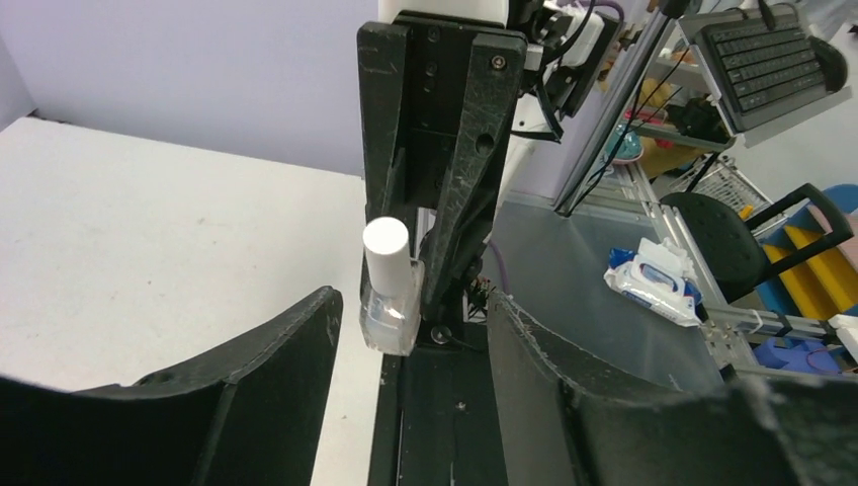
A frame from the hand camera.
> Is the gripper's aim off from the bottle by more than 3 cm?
no
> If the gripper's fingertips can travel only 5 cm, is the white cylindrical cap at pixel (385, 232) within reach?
yes
